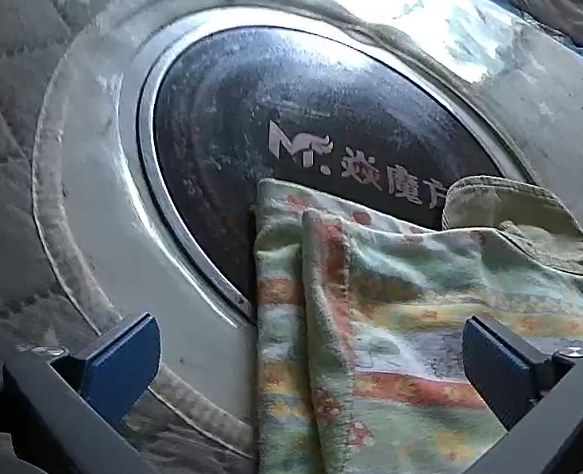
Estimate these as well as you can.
how far between the folded light-green garment located at [437, 321] and the round black hotplate located at [302, 138]
(Unit: centimetres)
=> About 11.5 centimeters
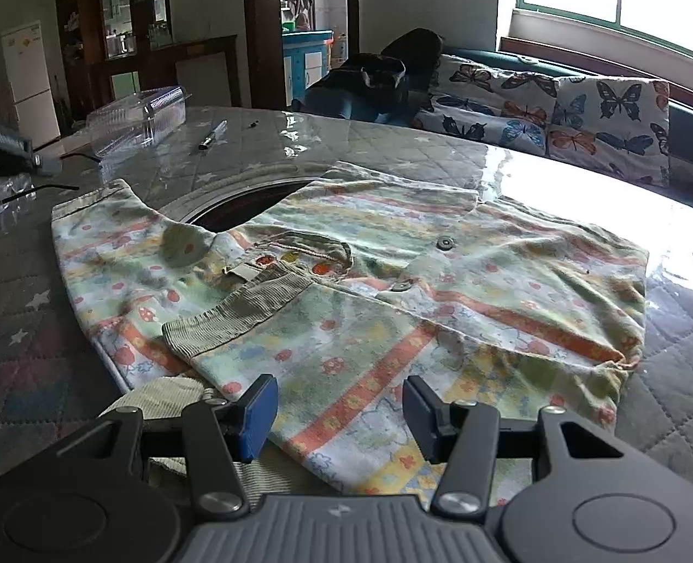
how far between the butterfly-print sofa located at [558, 109] and the pen located at [211, 135]
(Unit: centimetres)
=> About 153.8 centimeters
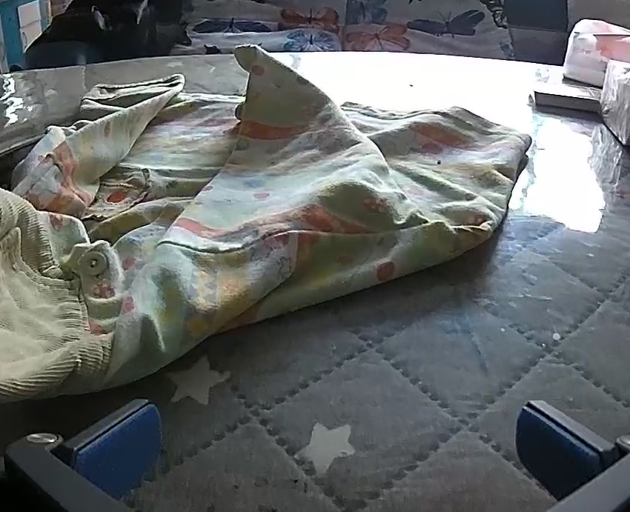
how far between the surface at [567, 120] and the surface at [498, 164]
(Unit: centimetres)
=> About 16.5 centimeters
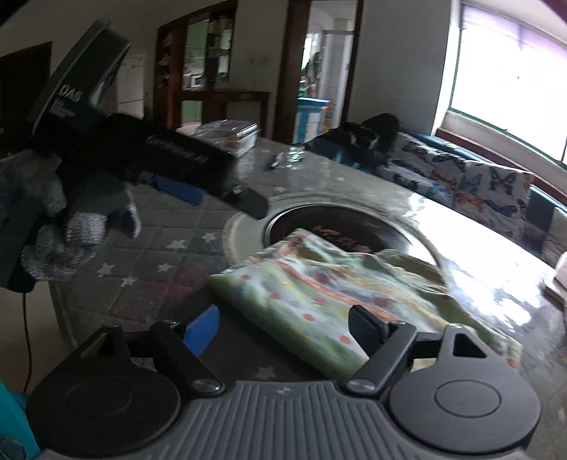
how far between the surface at [310, 51] and the surface at [141, 148]
(Unit: centimetres)
=> About 428.9 centimeters
